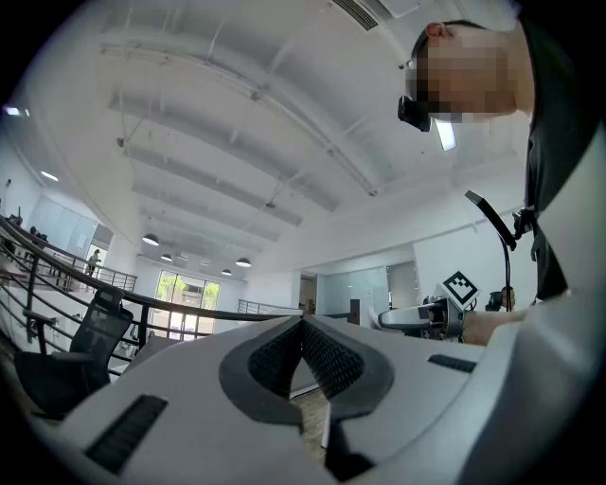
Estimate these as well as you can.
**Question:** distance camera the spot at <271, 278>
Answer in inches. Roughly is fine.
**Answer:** The camera is 246 inches from the spot at <271, 278>.

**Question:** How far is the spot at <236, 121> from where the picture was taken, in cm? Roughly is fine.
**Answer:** Depth: 201 centimeters.

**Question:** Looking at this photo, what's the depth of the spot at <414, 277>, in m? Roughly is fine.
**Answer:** It's roughly 3.88 meters from the lens.

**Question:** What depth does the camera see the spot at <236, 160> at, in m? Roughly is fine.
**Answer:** About 2.65 meters from the camera.

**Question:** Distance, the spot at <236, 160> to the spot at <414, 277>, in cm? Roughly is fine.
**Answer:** Just about 589 centimeters.

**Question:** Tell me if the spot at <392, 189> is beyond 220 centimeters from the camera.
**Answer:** Yep.

